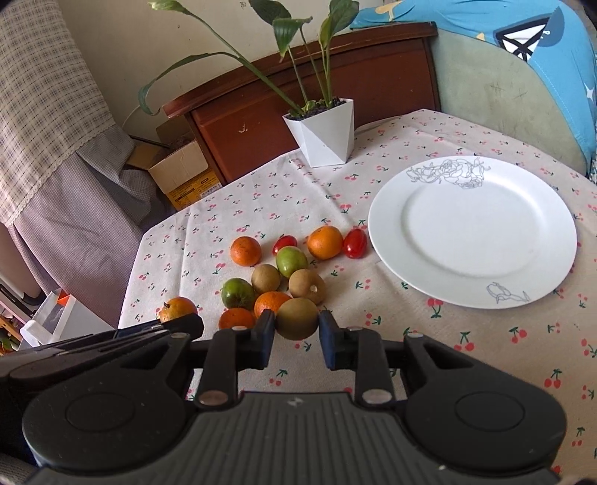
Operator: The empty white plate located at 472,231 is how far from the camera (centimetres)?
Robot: 21.0 centimetres.
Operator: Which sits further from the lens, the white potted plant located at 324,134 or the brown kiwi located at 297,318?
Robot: The white potted plant.
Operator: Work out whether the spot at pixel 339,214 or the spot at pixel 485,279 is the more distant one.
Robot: The spot at pixel 339,214.
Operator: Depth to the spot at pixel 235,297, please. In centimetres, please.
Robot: 22.7 centimetres.
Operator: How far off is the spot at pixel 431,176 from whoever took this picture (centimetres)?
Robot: 27.4 centimetres.
